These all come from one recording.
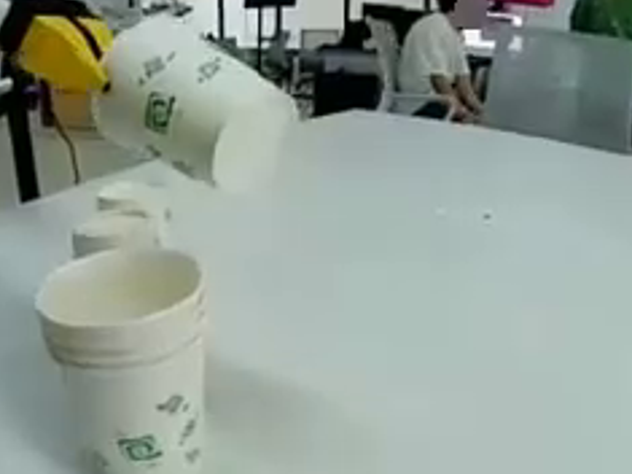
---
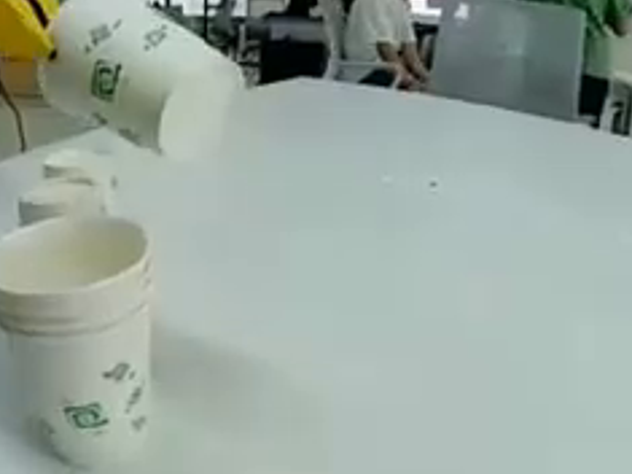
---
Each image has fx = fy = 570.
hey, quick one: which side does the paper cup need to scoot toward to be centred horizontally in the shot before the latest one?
Right.
